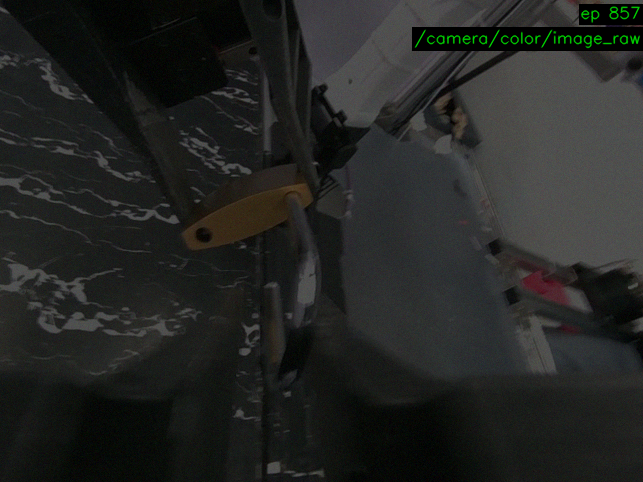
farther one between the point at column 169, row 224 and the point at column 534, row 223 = the point at column 534, row 223
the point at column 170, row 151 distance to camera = 20.3 centimetres
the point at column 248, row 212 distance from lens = 18.7 centimetres
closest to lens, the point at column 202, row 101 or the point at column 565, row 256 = the point at column 202, row 101
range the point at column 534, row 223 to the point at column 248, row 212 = 261.4 centimetres
